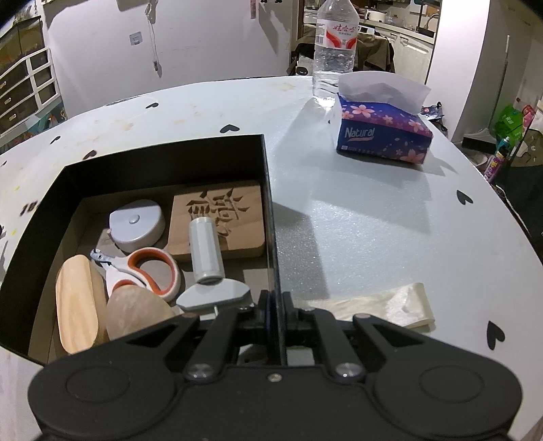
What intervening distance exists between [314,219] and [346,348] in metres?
0.16

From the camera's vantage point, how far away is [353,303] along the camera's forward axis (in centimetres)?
16.7

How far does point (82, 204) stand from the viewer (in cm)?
19.9

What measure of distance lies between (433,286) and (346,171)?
0.499 ft

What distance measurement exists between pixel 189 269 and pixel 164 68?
1.06 metres

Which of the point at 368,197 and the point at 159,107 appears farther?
the point at 159,107

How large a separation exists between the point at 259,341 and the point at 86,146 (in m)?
0.44

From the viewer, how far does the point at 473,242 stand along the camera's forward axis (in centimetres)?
20.4

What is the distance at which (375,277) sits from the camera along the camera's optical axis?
0.18 metres

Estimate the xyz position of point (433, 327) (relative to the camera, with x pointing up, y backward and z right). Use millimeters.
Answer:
(-69, -153, 116)

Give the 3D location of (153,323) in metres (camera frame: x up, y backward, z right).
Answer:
(-0.051, -0.127, -0.072)

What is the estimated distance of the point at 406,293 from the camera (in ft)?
0.53

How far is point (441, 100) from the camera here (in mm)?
1214

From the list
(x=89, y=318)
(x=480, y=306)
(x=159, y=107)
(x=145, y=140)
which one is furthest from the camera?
(x=159, y=107)

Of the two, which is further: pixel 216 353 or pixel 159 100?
pixel 159 100

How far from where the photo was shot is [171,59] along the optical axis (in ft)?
2.65

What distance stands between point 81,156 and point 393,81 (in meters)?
0.46

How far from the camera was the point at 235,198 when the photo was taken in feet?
0.65

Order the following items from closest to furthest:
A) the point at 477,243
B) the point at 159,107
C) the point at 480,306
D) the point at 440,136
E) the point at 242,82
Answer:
1. the point at 480,306
2. the point at 477,243
3. the point at 440,136
4. the point at 159,107
5. the point at 242,82

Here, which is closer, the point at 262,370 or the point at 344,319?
the point at 262,370

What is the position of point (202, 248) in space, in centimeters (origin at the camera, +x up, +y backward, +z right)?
(-0.9, -15.3, -4.7)

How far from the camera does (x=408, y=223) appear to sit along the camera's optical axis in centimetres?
21.8

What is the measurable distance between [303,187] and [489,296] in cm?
21.3
